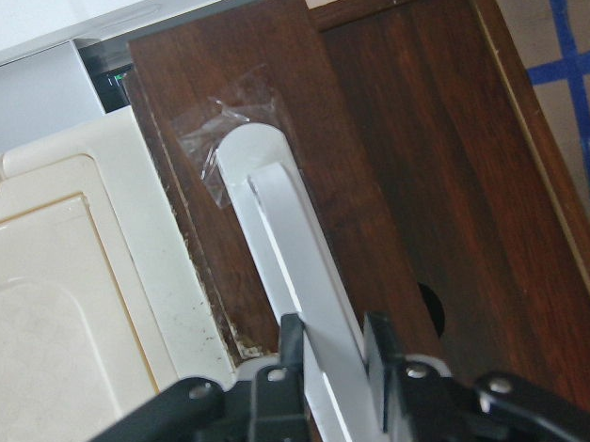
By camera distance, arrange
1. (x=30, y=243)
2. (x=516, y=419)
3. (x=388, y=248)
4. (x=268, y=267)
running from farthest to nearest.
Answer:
(x=30, y=243) → (x=388, y=248) → (x=268, y=267) → (x=516, y=419)

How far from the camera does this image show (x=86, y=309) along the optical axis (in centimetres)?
22.2

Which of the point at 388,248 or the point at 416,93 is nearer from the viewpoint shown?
the point at 388,248

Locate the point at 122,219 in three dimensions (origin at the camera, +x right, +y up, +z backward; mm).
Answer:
(-87, 1, -223)

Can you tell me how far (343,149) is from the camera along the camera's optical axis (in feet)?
0.626

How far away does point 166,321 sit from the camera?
222mm

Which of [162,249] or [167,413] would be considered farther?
[162,249]

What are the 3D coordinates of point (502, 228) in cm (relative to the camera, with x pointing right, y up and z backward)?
(10.9, -0.4, -23.0)

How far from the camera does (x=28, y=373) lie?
8.64 inches

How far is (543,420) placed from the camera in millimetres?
89

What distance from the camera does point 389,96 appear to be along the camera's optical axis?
230mm

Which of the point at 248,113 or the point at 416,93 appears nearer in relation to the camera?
the point at 248,113

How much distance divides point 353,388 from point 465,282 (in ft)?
0.342

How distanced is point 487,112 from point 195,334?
19.1cm

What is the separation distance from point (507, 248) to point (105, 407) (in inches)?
8.67

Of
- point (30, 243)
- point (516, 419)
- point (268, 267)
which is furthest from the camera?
point (30, 243)

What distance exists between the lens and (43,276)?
0.725 ft

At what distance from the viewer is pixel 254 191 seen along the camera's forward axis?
161 millimetres

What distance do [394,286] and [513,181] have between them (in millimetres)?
97

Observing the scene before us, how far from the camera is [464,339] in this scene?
0.742 feet

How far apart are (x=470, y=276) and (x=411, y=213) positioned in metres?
0.044

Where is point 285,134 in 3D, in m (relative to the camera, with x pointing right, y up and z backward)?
(-0.004, 0.037, -0.189)

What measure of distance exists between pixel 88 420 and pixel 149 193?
0.117 m
